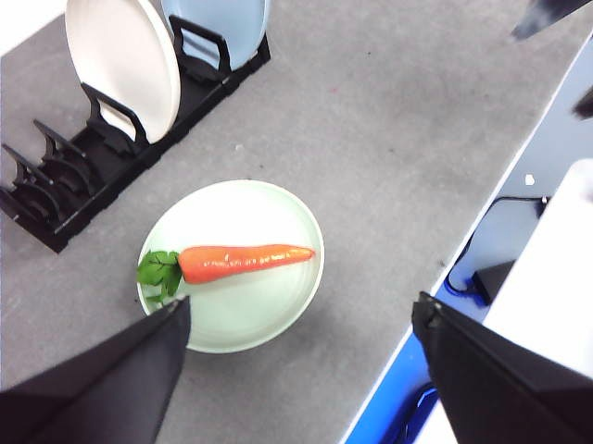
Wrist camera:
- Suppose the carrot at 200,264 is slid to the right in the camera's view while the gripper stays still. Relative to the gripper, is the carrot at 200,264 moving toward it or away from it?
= toward it
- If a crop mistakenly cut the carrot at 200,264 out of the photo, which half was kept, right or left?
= right
